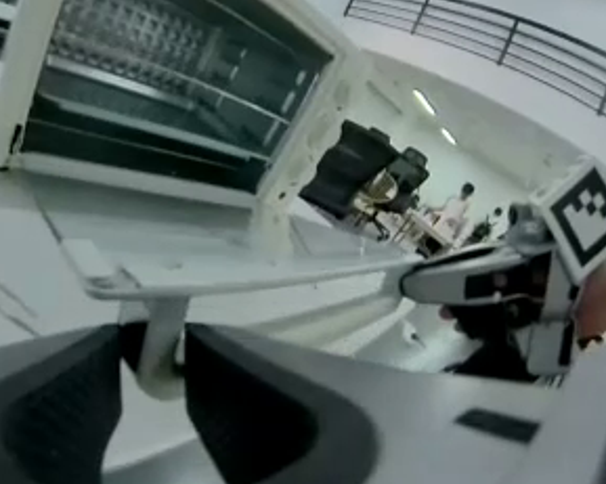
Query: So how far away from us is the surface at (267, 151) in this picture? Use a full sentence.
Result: The surface at (267, 151) lies at roughly 42.3 cm from the camera.
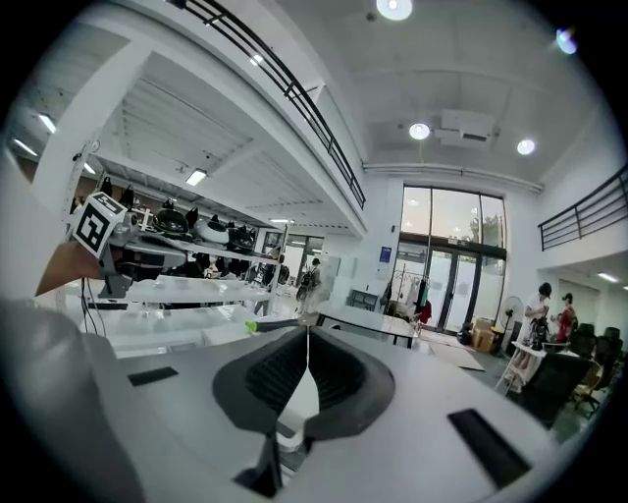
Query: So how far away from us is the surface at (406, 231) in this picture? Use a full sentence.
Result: The surface at (406, 231) lies at roughly 401.9 cm from the camera.
